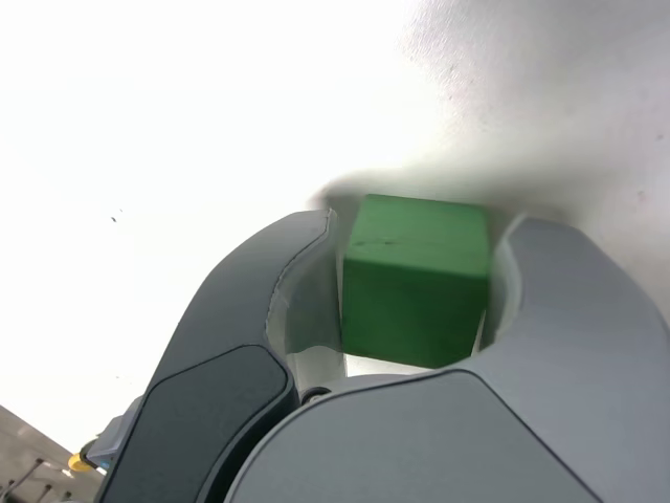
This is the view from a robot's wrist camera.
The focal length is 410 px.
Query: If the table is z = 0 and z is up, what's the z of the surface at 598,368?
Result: It's 0.081 m up.
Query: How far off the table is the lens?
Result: The camera is at 0.127 m.
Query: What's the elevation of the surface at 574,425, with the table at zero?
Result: It's 0.092 m up.
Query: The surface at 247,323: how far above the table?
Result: Its height is 0.077 m.
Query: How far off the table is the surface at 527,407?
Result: Its height is 0.090 m.
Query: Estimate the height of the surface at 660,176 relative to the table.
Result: It's 0.000 m up.
